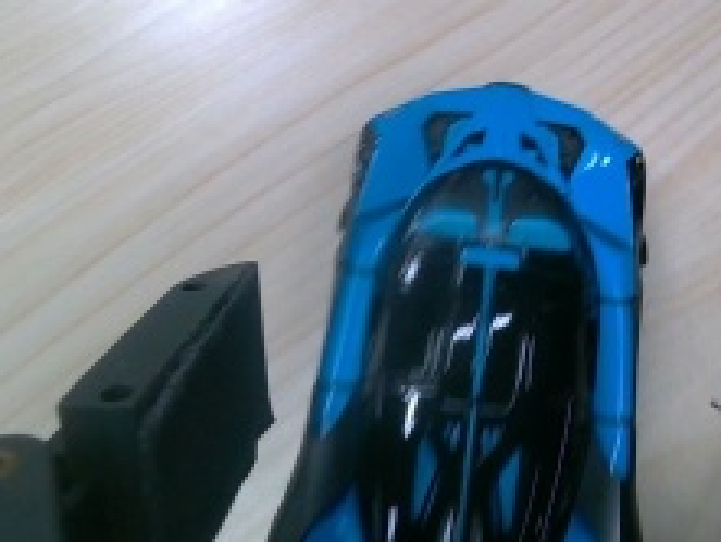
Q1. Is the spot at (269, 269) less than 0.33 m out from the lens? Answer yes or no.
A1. Yes

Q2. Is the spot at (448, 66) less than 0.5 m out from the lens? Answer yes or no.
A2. Yes

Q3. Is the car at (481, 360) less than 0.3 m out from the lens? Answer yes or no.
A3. Yes

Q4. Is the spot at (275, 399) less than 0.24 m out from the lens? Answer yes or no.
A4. Yes

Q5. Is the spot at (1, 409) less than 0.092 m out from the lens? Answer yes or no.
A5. No

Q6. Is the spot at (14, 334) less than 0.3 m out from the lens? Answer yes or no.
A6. Yes

